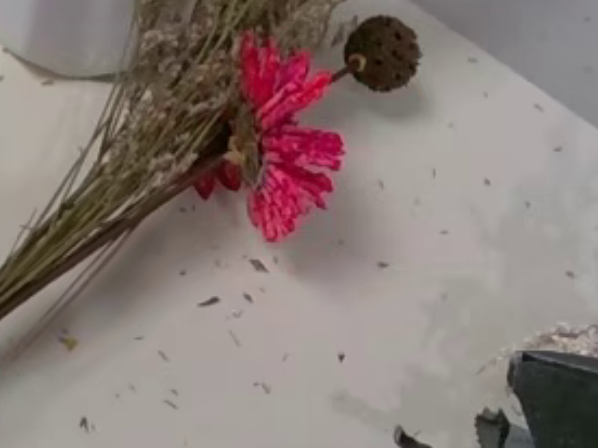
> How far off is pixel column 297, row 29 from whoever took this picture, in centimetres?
Somewhere near 25 centimetres.
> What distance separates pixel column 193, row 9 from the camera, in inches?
About 9 inches from the camera.
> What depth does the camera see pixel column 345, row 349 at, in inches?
That's 10 inches.
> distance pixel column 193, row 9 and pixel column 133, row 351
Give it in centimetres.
Just about 9 centimetres.
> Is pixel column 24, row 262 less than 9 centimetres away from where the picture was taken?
no
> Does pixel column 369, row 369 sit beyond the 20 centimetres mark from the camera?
yes
